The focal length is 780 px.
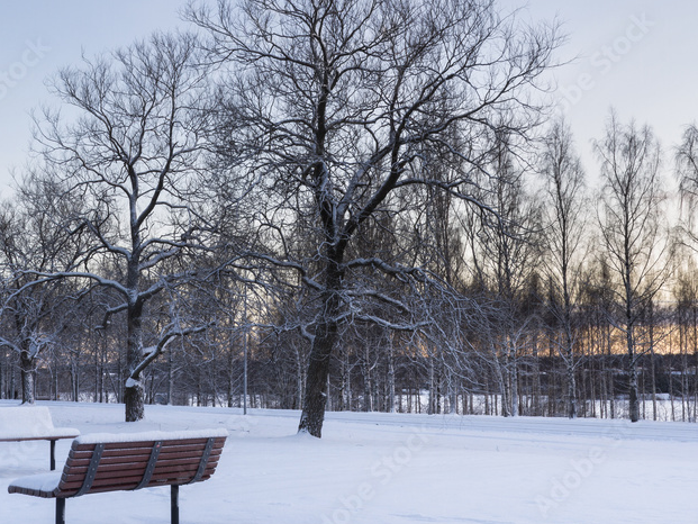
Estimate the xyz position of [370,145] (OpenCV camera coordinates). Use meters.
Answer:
(0.44, -2.44, 16.48)

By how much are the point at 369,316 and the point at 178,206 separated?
23.9ft

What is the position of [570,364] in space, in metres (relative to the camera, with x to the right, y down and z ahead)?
(7.81, 3.64, 28.71)

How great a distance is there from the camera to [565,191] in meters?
27.9

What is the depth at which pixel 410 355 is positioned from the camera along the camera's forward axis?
1743 centimetres

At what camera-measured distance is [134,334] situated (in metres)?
20.2

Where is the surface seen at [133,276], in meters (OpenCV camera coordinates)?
(-5.68, 0.37, 20.25)

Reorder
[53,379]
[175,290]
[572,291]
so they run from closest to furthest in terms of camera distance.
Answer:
[175,290] < [572,291] < [53,379]

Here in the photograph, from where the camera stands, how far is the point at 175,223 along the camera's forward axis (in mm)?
19738

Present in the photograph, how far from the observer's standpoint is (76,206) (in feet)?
66.2

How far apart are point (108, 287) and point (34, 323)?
1229 cm

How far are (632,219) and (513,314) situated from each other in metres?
5.53

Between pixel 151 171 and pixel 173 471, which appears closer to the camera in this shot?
pixel 173 471

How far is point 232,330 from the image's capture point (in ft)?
56.7

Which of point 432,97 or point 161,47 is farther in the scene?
point 161,47

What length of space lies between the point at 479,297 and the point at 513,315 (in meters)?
11.7

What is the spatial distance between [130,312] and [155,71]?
20.9ft

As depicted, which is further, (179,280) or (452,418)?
(452,418)

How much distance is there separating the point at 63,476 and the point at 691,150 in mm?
24044

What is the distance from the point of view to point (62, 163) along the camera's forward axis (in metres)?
20.2

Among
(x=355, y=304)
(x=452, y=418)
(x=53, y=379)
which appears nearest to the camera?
(x=355, y=304)

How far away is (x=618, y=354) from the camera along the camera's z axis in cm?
4925

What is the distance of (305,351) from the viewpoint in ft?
108
